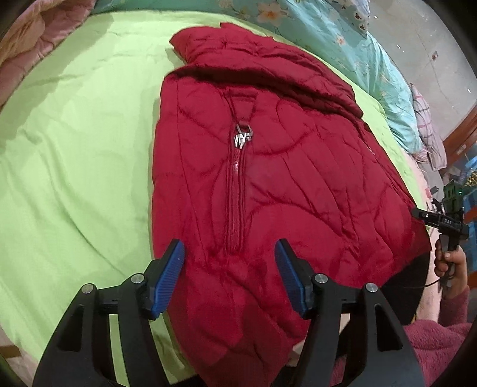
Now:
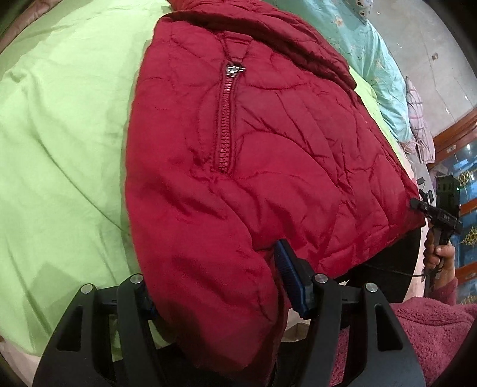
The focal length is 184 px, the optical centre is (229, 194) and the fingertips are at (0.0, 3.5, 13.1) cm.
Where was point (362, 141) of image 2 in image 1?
[369, 180]
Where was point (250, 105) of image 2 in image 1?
[257, 179]
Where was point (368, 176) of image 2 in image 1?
[373, 216]
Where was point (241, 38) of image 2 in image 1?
[247, 94]
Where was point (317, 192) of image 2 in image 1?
[318, 254]
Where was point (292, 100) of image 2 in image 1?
[298, 159]
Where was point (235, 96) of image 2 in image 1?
[243, 172]
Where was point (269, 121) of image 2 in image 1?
[275, 192]
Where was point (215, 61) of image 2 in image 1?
[223, 130]
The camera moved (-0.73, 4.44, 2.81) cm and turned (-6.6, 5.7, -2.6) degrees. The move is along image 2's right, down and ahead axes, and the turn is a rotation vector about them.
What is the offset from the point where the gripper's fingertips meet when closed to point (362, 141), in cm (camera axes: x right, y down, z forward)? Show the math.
Match in image 1: (369, 180)
Lens distortion: too large to triangulate
Estimated depth ≈ 23.3 cm
Right of the camera ≈ 21.7 cm
Down from the camera ≈ -8.7 cm
From the fingertips = (right, down, depth) − fingertips = (21.7, -8.7, 23.3) − (0.0, 3.5, 13.1) = (21.7, -12.2, 10.2) cm
If I closed now, would that point be between the fingertips? no
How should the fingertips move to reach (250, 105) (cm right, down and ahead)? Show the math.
Match in image 1: (257, 179)
Lens distortion: too large to triangulate
Estimated depth ≈ 14.7 cm
Right of the camera ≈ 1.8 cm
Down from the camera ≈ -7.9 cm
From the fingertips = (right, down, depth) − fingertips = (1.8, -7.9, 14.7) − (0.0, 3.5, 13.1) = (1.8, -11.4, 1.6) cm
If I closed now, would that point be between the fingertips? no
